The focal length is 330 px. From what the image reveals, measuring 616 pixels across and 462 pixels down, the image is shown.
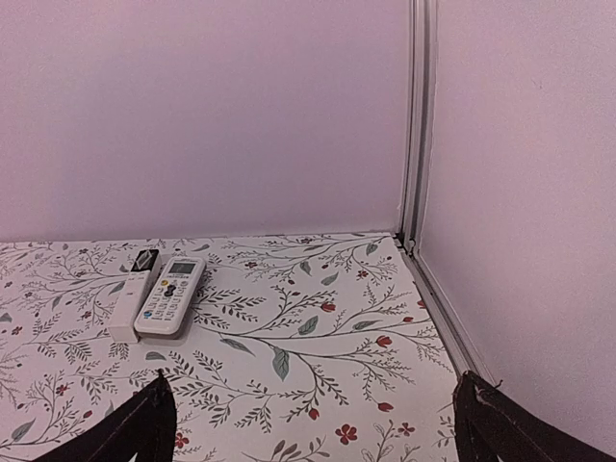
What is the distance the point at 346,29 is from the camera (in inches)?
15.29

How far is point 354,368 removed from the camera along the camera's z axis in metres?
0.27

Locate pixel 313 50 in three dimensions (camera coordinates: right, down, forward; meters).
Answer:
(0.005, -0.241, 0.400)

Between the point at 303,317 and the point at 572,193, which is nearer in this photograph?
the point at 572,193

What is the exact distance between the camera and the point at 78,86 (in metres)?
0.39

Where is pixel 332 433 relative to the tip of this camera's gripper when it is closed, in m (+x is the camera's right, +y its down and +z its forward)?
(0.016, 0.100, 0.118)

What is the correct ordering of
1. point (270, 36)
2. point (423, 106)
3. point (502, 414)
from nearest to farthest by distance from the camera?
point (502, 414)
point (270, 36)
point (423, 106)

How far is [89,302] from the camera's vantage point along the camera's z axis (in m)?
0.34

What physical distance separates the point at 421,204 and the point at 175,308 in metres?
0.37

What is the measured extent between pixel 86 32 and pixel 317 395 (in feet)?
1.83

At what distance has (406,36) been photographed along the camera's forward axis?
0.40 meters

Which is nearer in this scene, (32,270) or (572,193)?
(572,193)

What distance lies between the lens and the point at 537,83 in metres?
0.20

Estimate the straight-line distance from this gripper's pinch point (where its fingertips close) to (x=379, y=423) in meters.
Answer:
0.17

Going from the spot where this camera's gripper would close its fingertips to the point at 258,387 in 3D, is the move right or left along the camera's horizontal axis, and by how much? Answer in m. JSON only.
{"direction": "left", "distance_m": 0.044}

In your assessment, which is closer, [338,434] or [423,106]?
[338,434]

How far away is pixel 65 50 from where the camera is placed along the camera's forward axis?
35.6 centimetres

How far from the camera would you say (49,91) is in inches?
15.01

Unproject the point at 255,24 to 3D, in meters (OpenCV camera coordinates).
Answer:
(-0.072, -0.273, 0.378)

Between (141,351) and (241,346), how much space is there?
0.10 meters

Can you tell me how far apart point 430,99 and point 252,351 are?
0.39 meters

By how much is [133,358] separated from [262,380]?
13.1 cm

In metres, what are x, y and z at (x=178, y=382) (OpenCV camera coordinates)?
(-0.115, 0.135, 0.251)

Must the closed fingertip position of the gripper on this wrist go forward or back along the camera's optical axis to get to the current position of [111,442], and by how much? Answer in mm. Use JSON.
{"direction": "back", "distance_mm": 37}

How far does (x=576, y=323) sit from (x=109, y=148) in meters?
0.60

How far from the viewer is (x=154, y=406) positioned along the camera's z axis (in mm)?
80

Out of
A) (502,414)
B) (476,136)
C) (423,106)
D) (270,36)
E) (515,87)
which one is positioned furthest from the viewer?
(423,106)
